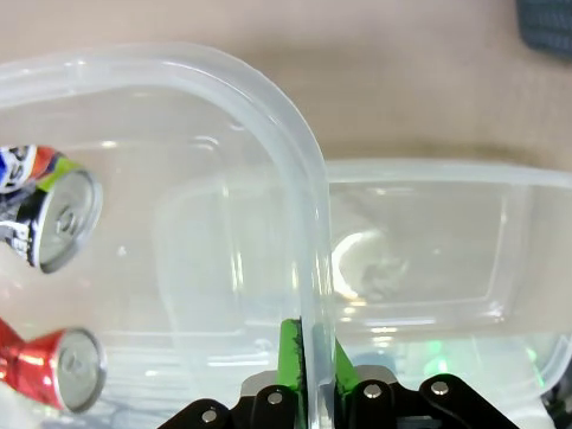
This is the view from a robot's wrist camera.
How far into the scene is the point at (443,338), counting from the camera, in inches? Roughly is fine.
Approximately 16 in
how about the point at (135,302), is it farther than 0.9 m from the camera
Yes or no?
No
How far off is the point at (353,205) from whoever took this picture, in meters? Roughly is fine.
Approximately 0.36 m
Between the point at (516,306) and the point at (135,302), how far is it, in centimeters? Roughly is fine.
Approximately 38 cm
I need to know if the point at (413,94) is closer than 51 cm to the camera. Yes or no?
Yes
